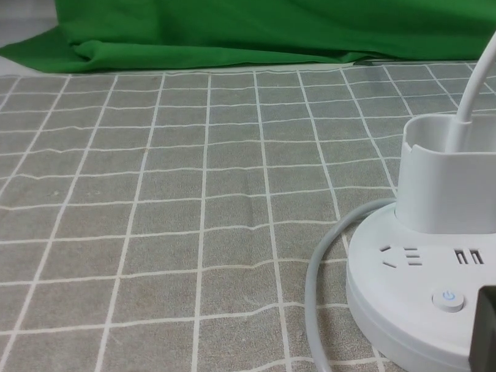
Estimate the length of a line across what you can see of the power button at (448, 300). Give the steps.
Physical size ≈ 1.6 cm
Endpoints: (433, 294), (463, 306)
Size in the image = √((463 − 433)² + (306 − 294)²) = 32 px
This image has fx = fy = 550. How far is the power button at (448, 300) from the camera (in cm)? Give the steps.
Depth = focal length × physical size ÷ size in the image = 550 × 1.6 ÷ 32 = 27.5 cm
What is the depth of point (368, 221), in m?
0.340
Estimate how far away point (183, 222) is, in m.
0.381
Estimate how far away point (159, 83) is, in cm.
57.5
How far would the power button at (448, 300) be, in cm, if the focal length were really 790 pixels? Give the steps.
Depth = focal length × physical size ÷ size in the image = 790 × 1.6 ÷ 32 = 39.5 cm
